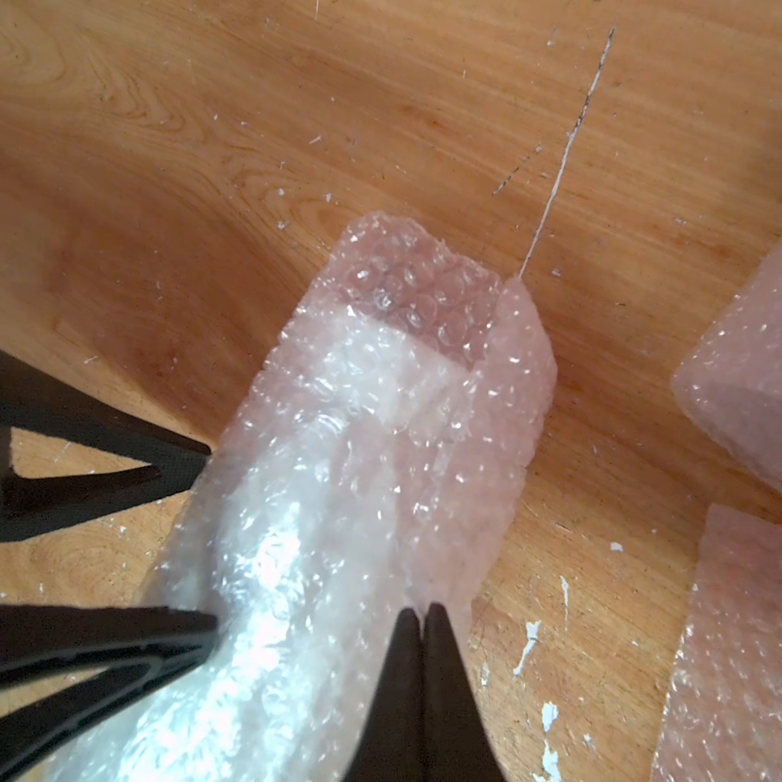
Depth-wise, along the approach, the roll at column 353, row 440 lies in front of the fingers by five centimetres.
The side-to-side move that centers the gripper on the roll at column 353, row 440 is two centimetres left.
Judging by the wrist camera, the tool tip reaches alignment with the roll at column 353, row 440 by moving up.
